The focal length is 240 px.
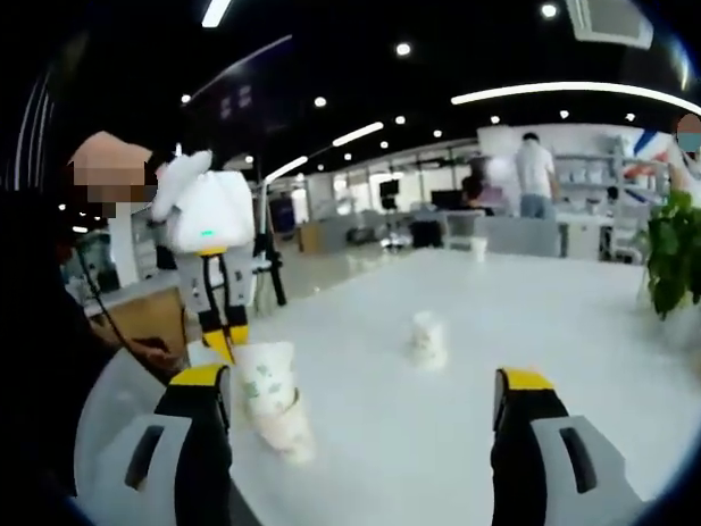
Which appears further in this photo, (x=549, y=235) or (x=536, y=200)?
(x=536, y=200)

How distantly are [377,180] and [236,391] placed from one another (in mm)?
5572

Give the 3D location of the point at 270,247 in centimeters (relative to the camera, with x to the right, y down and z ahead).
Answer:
(-28.9, -5.8, 84.4)

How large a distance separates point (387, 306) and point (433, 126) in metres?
5.321

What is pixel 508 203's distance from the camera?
2.703 metres

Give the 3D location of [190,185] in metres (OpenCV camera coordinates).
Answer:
(-0.110, -0.053, 0.132)

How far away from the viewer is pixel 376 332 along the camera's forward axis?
1.693 ft

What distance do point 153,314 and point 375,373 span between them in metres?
1.693

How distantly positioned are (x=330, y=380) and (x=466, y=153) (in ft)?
19.059

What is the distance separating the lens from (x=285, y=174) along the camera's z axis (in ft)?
17.899

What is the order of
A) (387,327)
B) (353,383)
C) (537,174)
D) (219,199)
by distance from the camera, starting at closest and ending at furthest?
(219,199), (353,383), (387,327), (537,174)

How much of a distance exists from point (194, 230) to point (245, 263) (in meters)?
0.083

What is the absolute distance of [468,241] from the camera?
7.003ft

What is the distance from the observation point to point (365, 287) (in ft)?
2.655

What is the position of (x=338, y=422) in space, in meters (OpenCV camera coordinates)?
(-0.019, 0.220, 0.282)

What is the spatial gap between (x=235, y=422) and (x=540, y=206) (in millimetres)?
2532

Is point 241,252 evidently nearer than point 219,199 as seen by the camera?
No

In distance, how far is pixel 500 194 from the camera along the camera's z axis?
8.093 ft

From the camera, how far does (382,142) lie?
17.127 feet

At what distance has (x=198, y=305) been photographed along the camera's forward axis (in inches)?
7.76

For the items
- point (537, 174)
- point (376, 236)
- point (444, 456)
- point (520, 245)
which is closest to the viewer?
point (444, 456)

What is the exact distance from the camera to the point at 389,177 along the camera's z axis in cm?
537.9

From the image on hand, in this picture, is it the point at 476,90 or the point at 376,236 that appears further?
the point at 376,236
